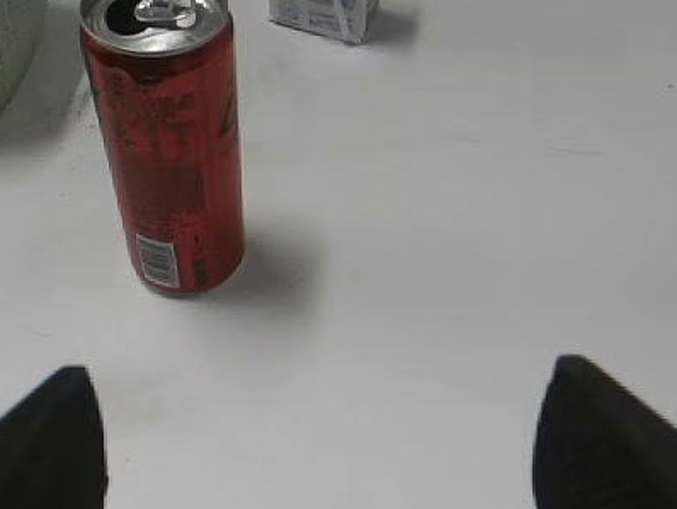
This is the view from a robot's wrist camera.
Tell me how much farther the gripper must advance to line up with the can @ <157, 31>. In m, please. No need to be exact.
About 0.20m.
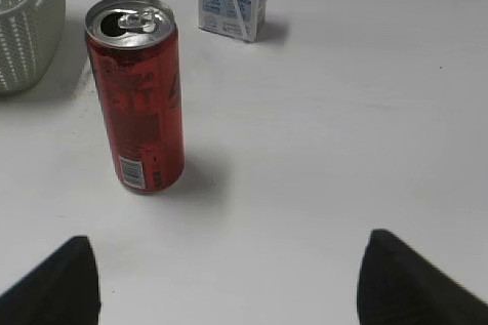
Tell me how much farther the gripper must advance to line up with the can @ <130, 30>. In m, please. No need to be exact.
About 0.20m.
